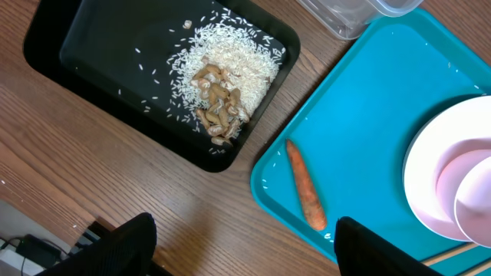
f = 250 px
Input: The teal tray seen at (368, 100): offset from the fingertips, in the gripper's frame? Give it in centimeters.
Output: 15.4 cm to the right / 2.2 cm down / 23.2 cm forward.
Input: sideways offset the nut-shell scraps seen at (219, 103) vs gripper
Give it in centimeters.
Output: 3.3 cm to the left.
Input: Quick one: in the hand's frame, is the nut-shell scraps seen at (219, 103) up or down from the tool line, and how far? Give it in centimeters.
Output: 2.4 cm down.
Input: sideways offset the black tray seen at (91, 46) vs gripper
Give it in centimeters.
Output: 19.4 cm to the left.
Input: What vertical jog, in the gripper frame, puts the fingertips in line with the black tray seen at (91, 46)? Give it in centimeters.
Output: 4.0 cm up.
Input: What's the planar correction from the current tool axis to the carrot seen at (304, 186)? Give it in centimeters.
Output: 7.4 cm to the right / 12.0 cm down.
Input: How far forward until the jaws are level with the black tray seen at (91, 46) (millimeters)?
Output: 258 mm.
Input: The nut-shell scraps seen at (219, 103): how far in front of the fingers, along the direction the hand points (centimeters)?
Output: 22.2 cm.
